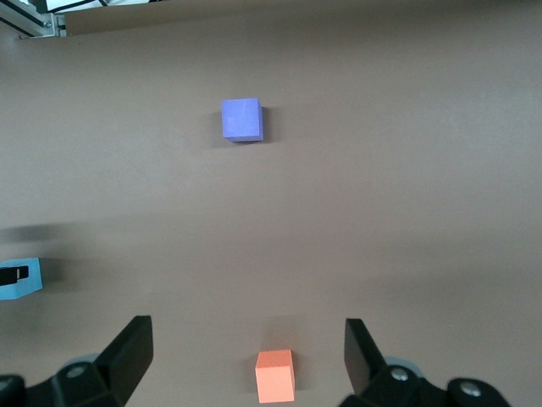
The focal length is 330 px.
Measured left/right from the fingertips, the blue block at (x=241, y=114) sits 3.6 centimeters left.
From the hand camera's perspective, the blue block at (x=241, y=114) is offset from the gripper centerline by 16.2 centimeters up.
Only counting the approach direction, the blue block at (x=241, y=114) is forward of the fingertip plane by 38.5 centimeters.
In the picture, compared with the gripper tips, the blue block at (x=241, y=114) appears higher.
